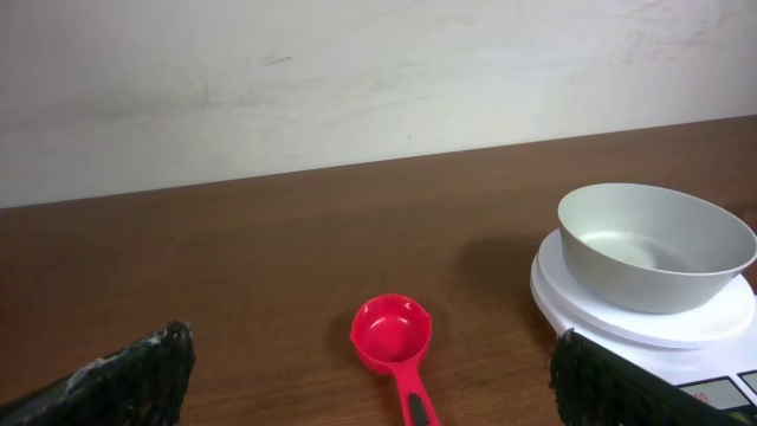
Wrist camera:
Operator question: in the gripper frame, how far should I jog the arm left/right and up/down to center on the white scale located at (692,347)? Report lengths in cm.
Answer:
Move 20.6 cm to the right and 11.6 cm down.
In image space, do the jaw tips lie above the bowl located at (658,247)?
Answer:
No.
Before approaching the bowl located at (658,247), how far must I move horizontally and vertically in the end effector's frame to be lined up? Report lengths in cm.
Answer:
To center the bowl located at (658,247) on the tool axis, the gripper moves 22.7 cm to the right and 8.9 cm down.
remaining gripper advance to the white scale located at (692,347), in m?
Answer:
0.115 m forward.
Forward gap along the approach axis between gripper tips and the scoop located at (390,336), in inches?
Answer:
6.4 in or so.
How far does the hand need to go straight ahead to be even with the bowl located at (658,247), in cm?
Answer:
Roughly 19.6 cm ahead of the tips.
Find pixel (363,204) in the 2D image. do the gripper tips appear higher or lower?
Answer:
In the 2D image, the gripper tips appear lower than pixel (363,204).
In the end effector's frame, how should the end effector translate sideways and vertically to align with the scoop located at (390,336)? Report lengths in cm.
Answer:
To center the scoop located at (390,336) on the tool axis, the gripper moves 0.9 cm to the right and 15.1 cm down.
